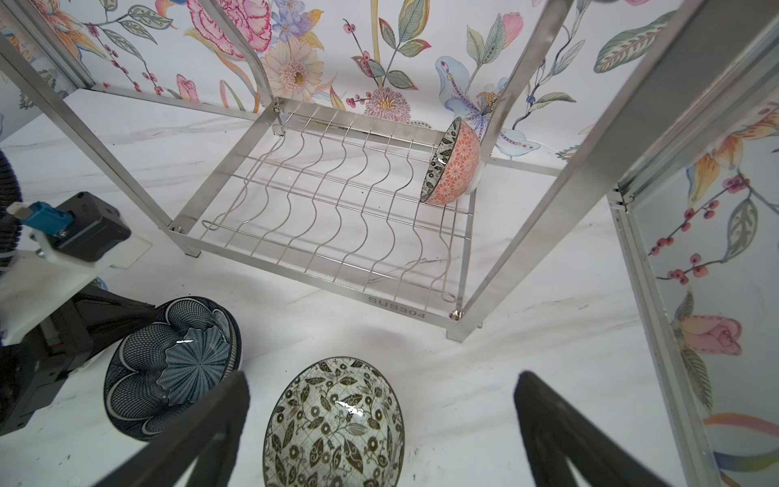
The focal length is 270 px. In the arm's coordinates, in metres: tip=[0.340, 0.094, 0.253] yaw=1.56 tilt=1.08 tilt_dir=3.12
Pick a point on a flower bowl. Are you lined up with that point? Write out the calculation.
Flower bowl: at (452, 175)
Where the gripper would land if lowered vertically: (373, 418)
Offset right in the image ≈ 0.096 m
Offset up in the image ≈ 0.228 m
Image right, in the arm's axes = (cos(yaw), sin(yaw)) = (cos(1.56), sin(1.56)) = (0.011, 1.000)
Image up, in the arm's axes = (-sin(yaw), cos(yaw)) = (-1.000, 0.011)
Move = offset right × image right + offset up × image up = 0.096 × (0.011, 1.000) + 0.228 × (-1.000, 0.011) = (-0.227, 0.099) m
Target = tip + move = (0.340, 0.094) + (-0.227, 0.099) = (0.113, 0.193) m
Length of the move = √((-0.227)² + 0.099²) = 0.248 m
Lined up (within 0.02 m)? 0.248 ≥ 0.02, so no
